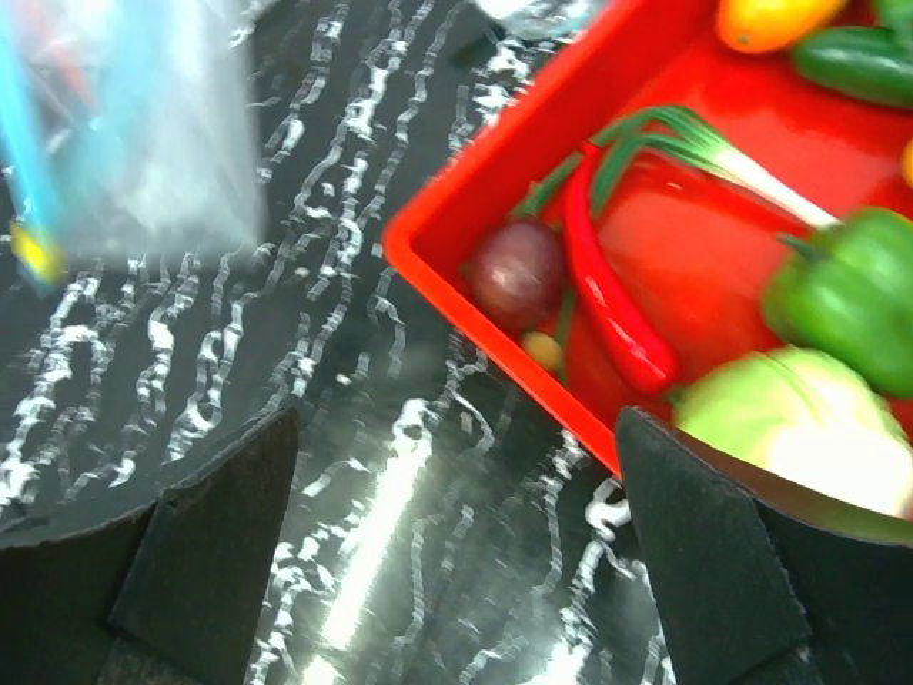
Suppose the red tray at [692, 246] gets bumped rightward in the photo. Does that move it toward the centre? No.
If I add a logo on one half, which half makes it overlap the green pepper at [838, 298], right or left? Right.
